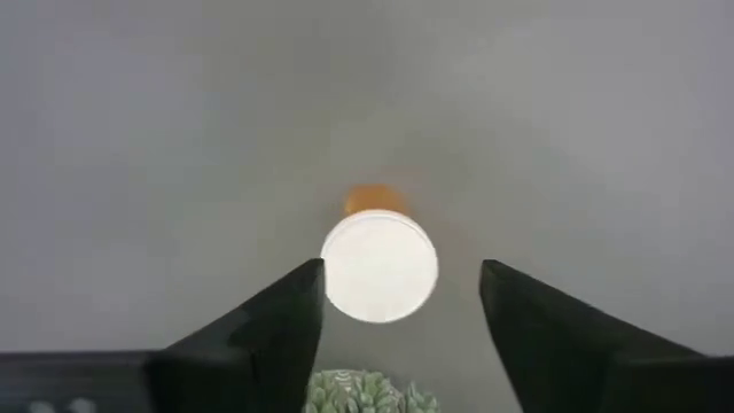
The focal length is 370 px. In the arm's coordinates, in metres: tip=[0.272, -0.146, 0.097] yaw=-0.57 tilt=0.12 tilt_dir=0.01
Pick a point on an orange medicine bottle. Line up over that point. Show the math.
Orange medicine bottle: pixel (379, 266)
Going straight down, the gripper lands at: (390, 240)
Error right in the image ≈ -0.004 m
Error up in the image ≈ -0.010 m
Image right, in the arm's axes = (cos(yaw), sin(yaw)) = (cos(-0.57), sin(-0.57)) = (0.842, -0.540)
Image up, in the arm's axes = (-sin(yaw), cos(yaw)) = (0.540, 0.842)
Move = error right × image right + error up × image up = -0.004 × (0.842, -0.540) + (-0.010) × (0.540, 0.842) = (-0.009, -0.006) m
Goal = tip + move = (0.272, -0.146) + (-0.009, -0.006) = (0.263, -0.152) m
Distance to move = √((-0.009)² + (-0.006)²) = 0.011 m
Lined up to begin with (within 0.02 m)? 0.011 < 0.02, so yes
